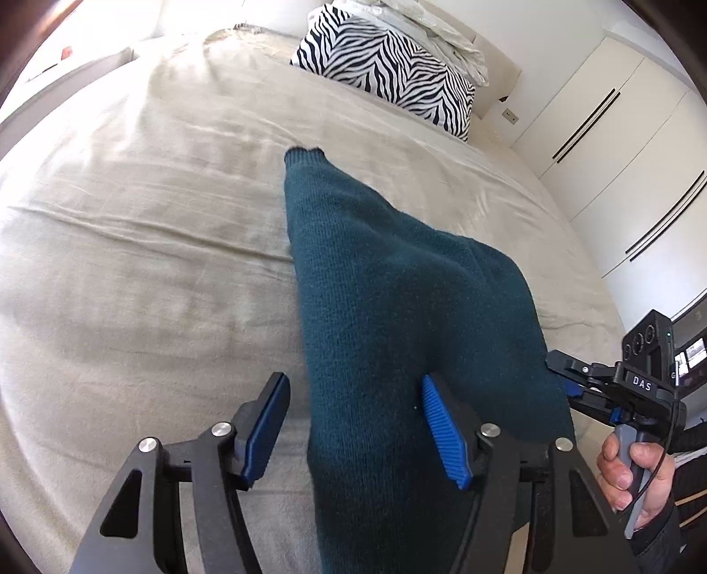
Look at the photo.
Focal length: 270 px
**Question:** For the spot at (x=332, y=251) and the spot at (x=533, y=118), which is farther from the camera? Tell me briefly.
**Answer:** The spot at (x=533, y=118) is more distant.

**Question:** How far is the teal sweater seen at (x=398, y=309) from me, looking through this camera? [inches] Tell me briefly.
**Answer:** Its depth is about 4.8 inches.

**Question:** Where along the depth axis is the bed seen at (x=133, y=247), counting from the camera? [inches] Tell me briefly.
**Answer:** 4.8 inches.

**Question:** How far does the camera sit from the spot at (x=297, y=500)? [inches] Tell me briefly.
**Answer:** Its depth is about 4.0 inches.

